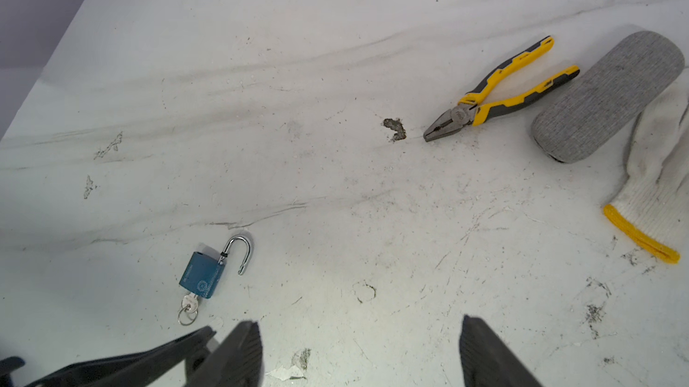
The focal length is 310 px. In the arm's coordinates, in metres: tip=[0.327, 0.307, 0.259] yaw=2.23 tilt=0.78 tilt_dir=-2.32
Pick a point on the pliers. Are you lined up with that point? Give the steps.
Pliers: pixel (469, 114)
Where the gripper would land if it went straight down: (392, 282)
Gap right in the picture ≈ 0.091 m
Gap up in the picture ≈ 0.160 m
Picture right, in the arm's axes = (cos(yaw), sin(yaw)) = (cos(2.23), sin(2.23)) = (-0.612, 0.790)
Picture up, in the arm's axes = (-sin(yaw), cos(yaw)) = (-0.790, -0.612)
Move = gap right * picture right + gap up * picture up = 0.091 * (-0.612, 0.790) + 0.160 * (-0.790, -0.612) = (-0.182, -0.026) m
New position = tip + move = (0.327, 0.307) + (-0.182, -0.026) = (0.145, 0.281) m
Distance to move = sqrt((-0.182)^2 + (-0.026)^2) = 0.184 m
Lined up (within 0.02 m)? 0.184 >= 0.02, so no
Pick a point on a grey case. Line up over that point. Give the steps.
Grey case: pixel (633, 74)
Where the gripper would land if it went straight down: (392, 282)
Gap right in the picture ≈ 0.242 m
Gap up in the picture ≈ 0.178 m
Picture right, in the arm's axes = (cos(yaw), sin(yaw)) = (cos(2.23), sin(2.23)) = (-0.612, 0.790)
Picture up, in the arm's axes = (-sin(yaw), cos(yaw)) = (-0.790, -0.612)
Move = gap right * picture right + gap up * picture up = 0.242 * (-0.612, 0.790) + 0.178 * (-0.790, -0.612) = (-0.289, 0.082) m
New position = tip + move = (0.327, 0.307) + (-0.289, 0.082) = (0.038, 0.389) m
Distance to move = sqrt((-0.289)^2 + 0.082^2) = 0.300 m
Already lined up (within 0.02 m)? 0.300 >= 0.02, so no
